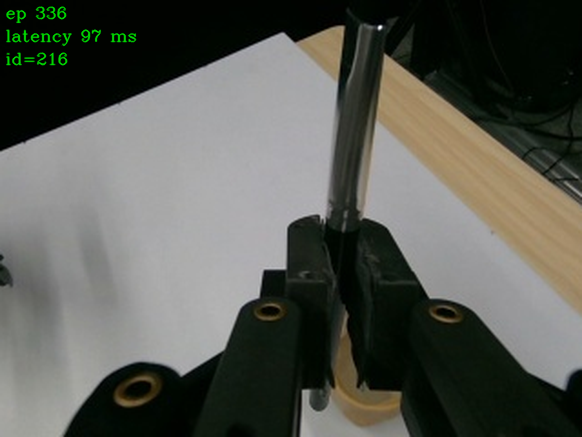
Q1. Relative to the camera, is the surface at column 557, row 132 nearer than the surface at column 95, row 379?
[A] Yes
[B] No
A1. B

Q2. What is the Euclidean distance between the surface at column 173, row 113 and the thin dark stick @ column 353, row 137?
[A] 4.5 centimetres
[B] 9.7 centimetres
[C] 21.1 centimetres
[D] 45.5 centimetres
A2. D

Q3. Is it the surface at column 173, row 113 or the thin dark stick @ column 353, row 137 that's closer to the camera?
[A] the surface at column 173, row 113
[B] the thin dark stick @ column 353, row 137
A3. B

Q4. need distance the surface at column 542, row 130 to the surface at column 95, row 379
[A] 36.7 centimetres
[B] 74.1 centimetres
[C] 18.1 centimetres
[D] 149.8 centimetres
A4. D

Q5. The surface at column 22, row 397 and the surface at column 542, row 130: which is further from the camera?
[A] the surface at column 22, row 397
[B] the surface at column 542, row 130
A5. B

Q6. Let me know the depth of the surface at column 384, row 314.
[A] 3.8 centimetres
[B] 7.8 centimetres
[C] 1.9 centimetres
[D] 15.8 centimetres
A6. B

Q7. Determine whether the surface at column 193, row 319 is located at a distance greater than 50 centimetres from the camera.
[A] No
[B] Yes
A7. A

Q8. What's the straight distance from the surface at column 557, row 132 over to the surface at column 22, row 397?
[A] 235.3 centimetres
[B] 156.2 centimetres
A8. B

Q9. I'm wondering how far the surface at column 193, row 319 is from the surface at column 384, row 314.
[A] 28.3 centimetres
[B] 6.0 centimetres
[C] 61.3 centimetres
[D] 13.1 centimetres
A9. A

